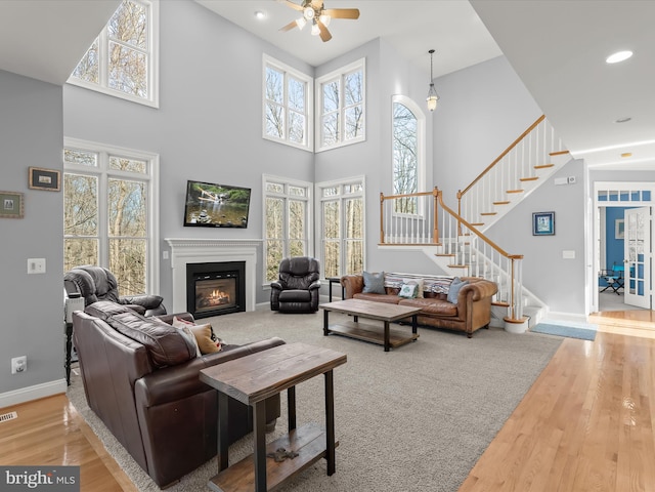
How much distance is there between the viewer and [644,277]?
7.01m

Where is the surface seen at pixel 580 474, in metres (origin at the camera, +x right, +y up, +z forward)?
(1.48, -1.33, 2.00)

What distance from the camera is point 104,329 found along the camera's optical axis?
2164mm

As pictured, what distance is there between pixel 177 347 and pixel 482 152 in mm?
7814

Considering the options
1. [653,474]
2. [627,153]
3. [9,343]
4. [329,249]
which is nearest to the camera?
[653,474]

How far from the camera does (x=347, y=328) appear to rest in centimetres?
504

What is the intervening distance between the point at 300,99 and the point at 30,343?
7.06 m

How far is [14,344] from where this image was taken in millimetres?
2873

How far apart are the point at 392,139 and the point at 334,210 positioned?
2.04 metres

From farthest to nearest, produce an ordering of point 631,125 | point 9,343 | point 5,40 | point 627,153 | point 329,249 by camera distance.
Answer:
1. point 329,249
2. point 627,153
3. point 631,125
4. point 9,343
5. point 5,40

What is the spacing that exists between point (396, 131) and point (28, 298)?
7.20 meters

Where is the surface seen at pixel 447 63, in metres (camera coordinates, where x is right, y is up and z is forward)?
(2.82, 4.29, 8.02)

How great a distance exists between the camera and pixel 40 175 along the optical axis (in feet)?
9.82

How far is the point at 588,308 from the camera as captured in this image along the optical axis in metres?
6.05

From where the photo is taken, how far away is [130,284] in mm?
5438

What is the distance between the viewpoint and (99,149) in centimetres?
497

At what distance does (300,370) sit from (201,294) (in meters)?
4.90

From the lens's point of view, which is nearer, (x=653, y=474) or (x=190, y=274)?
(x=653, y=474)

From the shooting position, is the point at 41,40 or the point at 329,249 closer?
the point at 41,40

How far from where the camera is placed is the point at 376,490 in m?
1.85

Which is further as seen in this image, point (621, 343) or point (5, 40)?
point (621, 343)

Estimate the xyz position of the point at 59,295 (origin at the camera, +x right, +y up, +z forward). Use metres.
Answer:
(-2.44, -0.45, 3.12)

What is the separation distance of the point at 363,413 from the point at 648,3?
3.31 metres
